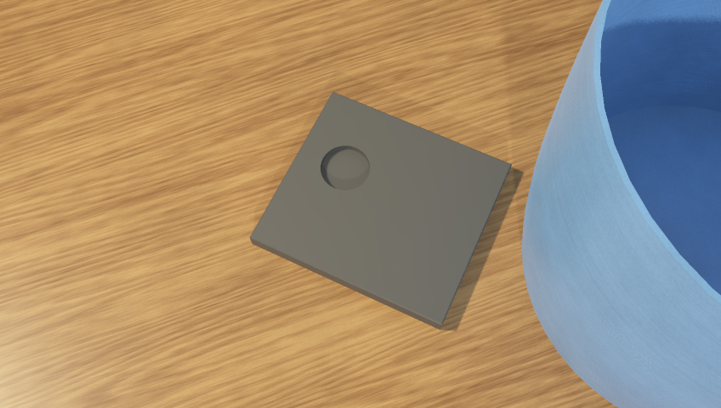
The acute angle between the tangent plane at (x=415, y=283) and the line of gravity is 90 degrees.
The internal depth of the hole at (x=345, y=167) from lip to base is 0.3 cm.
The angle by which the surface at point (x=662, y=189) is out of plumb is 90 degrees.
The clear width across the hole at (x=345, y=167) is 2.1 cm.
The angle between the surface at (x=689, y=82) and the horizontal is 82 degrees.
